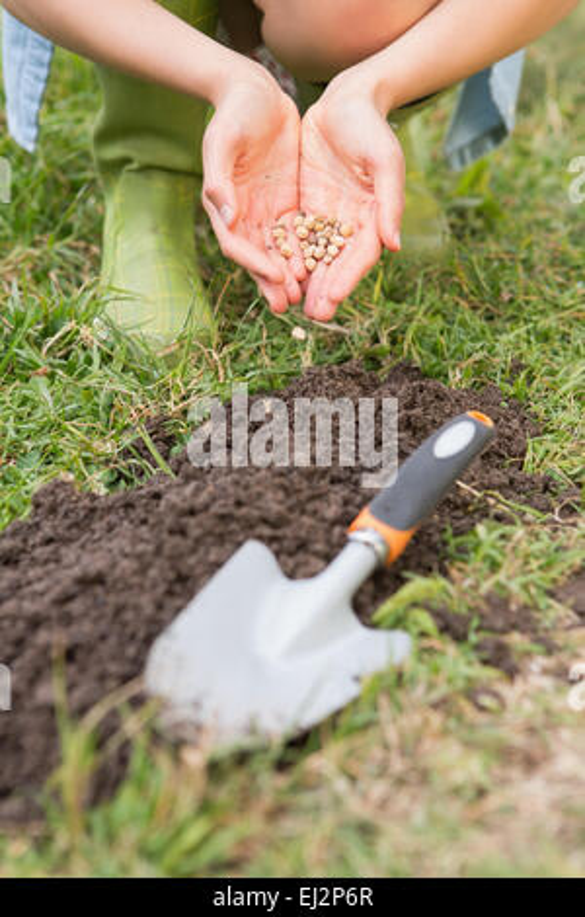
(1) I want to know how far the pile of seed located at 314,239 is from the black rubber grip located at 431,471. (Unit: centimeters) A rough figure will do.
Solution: 26
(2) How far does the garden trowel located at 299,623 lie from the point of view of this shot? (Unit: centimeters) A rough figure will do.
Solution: 79
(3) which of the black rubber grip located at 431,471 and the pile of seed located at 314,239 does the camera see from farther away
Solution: pile of seed
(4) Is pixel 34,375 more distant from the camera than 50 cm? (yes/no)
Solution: Yes
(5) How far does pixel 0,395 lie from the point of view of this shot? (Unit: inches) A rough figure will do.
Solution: 40
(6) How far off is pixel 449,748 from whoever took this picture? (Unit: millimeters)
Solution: 757
